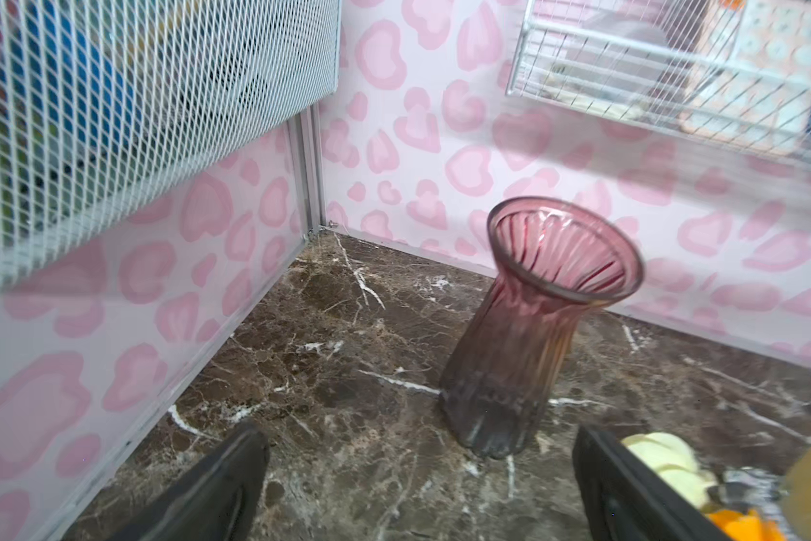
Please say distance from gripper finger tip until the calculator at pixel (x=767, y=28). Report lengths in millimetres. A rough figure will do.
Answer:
about 359 mm
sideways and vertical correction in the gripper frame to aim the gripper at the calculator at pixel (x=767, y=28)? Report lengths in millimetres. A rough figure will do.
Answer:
right 256 mm, then up 120 mm
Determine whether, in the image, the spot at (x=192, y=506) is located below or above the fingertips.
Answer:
below
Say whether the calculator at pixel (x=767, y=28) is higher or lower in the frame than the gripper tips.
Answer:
higher
